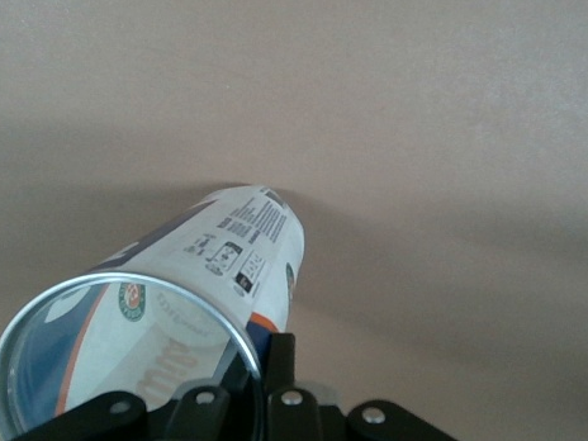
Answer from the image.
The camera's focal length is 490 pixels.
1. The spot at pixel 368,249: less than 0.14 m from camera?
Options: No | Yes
No
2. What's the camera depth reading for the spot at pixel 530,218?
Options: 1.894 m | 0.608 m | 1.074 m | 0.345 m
0.345 m
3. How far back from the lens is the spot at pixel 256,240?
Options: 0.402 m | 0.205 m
0.205 m
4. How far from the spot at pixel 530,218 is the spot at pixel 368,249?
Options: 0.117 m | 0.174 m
0.117 m
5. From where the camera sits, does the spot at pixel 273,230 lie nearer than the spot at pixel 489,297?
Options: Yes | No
Yes
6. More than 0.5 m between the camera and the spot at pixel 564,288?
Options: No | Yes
No
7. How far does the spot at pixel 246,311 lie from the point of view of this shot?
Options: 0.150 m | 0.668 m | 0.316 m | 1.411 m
0.150 m
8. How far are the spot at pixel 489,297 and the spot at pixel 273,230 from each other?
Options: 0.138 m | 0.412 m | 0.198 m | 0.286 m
0.198 m
